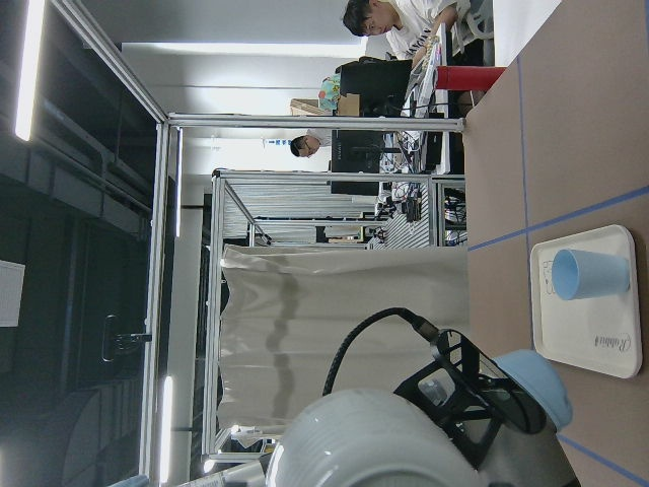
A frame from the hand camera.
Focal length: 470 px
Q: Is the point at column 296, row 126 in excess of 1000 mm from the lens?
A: yes
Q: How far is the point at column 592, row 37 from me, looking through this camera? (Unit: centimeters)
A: About 76.7 cm from the camera.
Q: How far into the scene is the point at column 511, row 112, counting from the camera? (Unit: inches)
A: Its depth is about 42.9 in.
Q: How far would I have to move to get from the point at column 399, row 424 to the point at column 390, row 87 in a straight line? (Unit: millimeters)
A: Looks like 2107 mm.
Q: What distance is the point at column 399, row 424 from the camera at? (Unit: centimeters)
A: The camera is 29.1 cm from the point at column 399, row 424.
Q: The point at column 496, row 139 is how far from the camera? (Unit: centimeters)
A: Looks like 118.0 cm.
